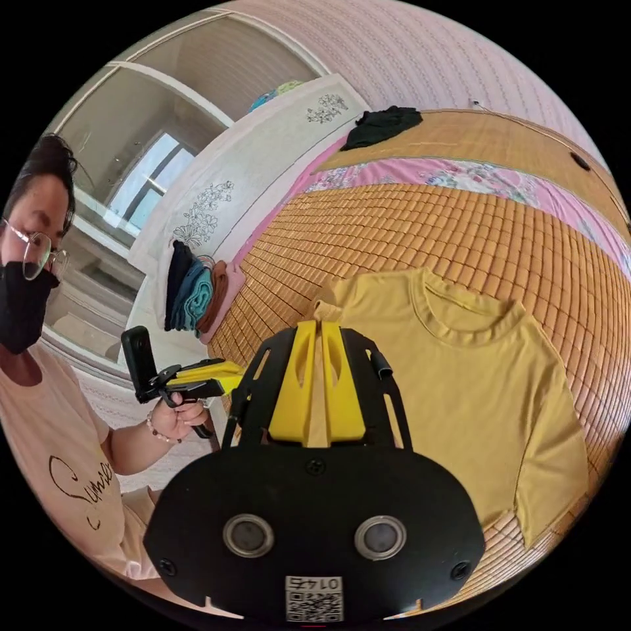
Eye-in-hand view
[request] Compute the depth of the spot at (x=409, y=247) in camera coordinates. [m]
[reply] Approximately 0.309 m
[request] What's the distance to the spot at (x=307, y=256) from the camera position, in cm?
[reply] Approximately 48.7 cm
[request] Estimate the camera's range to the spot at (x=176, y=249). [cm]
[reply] Approximately 49.3 cm
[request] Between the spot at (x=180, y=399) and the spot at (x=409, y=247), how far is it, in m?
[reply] Approximately 0.449 m
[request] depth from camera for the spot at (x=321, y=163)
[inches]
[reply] Approximately 32.5 in
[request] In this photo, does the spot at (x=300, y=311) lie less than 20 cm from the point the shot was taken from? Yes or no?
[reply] No
